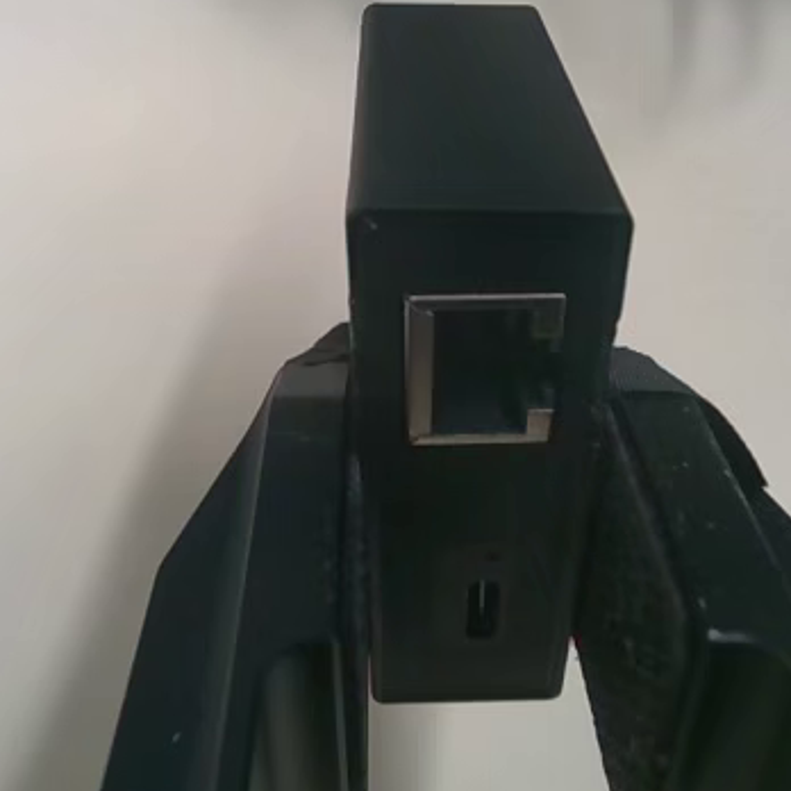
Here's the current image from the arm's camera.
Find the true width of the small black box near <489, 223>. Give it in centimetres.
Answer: 2 cm
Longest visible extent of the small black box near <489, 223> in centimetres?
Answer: 7 cm
